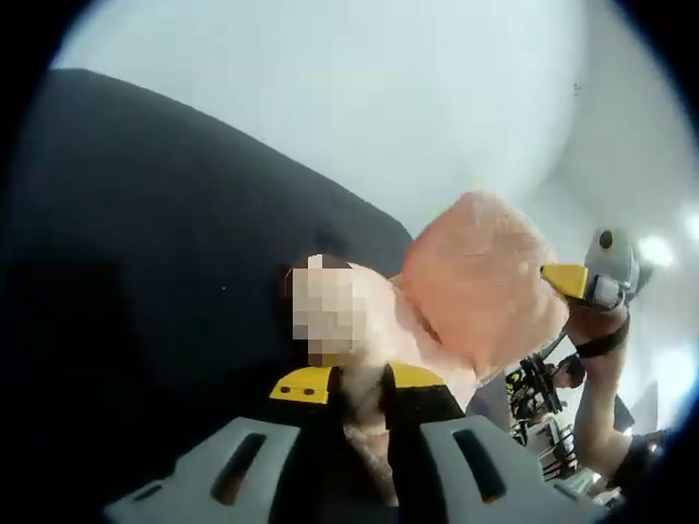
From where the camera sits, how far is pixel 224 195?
0.172 m

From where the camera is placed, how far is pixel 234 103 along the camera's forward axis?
270 mm

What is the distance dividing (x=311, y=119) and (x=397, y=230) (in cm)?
41.8

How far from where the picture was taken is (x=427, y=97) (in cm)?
45.1

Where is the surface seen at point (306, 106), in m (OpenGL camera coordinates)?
(-0.089, 0.288, -0.349)

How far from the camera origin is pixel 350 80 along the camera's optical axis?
1.109 ft

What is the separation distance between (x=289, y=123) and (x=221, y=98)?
0.144 m

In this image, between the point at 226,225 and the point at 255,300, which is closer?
the point at 255,300

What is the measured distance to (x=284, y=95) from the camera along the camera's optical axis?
30.8 cm

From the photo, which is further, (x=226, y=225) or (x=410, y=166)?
(x=410, y=166)

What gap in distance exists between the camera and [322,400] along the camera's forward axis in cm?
7.5

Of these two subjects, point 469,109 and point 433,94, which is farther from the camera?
point 469,109

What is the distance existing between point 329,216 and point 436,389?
0.288 meters

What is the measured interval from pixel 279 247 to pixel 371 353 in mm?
116

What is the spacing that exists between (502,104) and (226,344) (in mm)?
1010

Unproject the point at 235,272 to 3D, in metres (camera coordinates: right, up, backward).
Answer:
(-0.074, -0.006, -0.131)

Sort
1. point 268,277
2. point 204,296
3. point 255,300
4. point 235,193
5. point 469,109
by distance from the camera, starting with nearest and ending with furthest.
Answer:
point 204,296, point 255,300, point 268,277, point 235,193, point 469,109

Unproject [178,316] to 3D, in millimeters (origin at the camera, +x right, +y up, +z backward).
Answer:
(-83, -25, -84)

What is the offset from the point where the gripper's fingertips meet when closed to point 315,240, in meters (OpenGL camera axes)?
(-0.039, 0.074, -0.118)

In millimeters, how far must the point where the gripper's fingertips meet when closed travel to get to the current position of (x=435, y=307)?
82

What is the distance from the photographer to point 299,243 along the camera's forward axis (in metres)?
0.214

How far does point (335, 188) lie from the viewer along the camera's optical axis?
0.502 m

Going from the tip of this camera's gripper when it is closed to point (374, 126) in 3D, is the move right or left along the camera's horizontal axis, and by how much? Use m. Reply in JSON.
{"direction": "right", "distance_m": 0.046}

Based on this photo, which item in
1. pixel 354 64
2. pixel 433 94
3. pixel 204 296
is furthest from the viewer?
pixel 433 94

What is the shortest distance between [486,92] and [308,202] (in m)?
0.697

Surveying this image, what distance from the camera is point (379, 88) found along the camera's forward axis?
382 mm

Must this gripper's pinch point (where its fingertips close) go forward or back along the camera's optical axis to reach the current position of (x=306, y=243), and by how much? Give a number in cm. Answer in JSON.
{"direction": "forward", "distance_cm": 9.8}
